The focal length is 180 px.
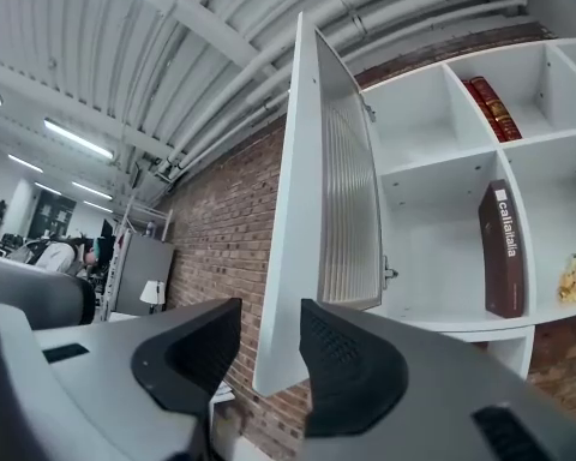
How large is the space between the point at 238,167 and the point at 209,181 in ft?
1.803

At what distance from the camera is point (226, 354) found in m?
0.086

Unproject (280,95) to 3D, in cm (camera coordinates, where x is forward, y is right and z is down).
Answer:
(109.0, -3.9, -96.3)

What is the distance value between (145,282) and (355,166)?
214.4 cm

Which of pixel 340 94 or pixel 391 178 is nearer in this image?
pixel 340 94

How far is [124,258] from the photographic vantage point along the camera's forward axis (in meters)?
1.403

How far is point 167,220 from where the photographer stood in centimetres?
229.4

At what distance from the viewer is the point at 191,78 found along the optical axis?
1231 millimetres

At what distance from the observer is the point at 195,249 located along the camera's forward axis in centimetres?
161.0

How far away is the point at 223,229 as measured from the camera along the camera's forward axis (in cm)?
136.1

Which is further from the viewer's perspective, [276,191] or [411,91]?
[276,191]

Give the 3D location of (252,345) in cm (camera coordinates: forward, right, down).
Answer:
(88.1, -17.7, 61.6)

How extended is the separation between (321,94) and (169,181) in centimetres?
303.9

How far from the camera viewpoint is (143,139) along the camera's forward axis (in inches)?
76.67

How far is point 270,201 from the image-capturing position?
1094 millimetres

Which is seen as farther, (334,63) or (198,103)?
(198,103)

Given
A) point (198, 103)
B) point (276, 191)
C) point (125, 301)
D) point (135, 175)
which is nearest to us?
point (276, 191)

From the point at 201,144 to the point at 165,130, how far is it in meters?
0.949

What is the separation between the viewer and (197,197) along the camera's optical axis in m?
1.951

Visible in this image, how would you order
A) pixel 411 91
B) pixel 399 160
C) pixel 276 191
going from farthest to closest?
pixel 276 191 > pixel 399 160 > pixel 411 91

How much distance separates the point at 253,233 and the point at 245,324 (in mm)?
540

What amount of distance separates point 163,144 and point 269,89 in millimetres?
2105

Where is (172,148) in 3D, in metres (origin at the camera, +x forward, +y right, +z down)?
(2.263, -1.764, -1.242)
